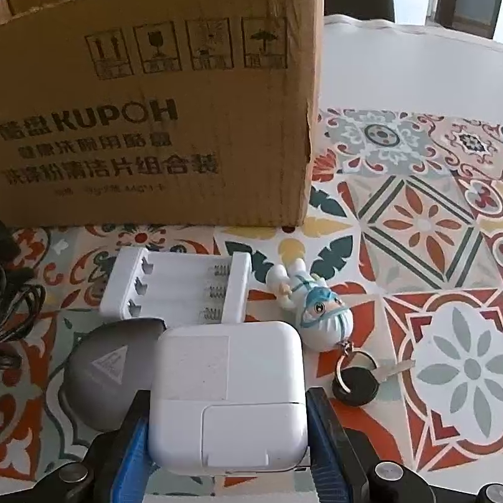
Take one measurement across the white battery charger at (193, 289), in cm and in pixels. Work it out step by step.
True size ~ 7.6 cm
Opposite edges: (107, 286), (248, 292)
Size in pixels = sqrt((248 - 107)**2 + (292 - 286)**2) = 141 px
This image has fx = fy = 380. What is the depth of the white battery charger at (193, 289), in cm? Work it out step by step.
Distance from the camera = focal length * true size / size in pixels = 380 * 7.6 / 141 = 20.5 cm
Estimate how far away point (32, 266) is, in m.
0.235
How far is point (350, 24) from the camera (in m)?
0.433
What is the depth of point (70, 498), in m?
0.066
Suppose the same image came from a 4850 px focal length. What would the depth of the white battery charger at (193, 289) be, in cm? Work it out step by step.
Distance from the camera = focal length * true size / size in pixels = 4850 * 7.6 / 141 = 261.4 cm
